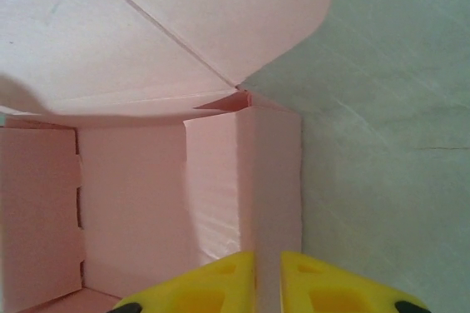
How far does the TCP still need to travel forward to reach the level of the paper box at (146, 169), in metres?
~0.079 m

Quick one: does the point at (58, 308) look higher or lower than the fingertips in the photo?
lower

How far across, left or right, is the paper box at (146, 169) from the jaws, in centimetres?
left: 6.2 cm

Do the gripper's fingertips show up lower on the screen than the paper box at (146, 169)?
yes

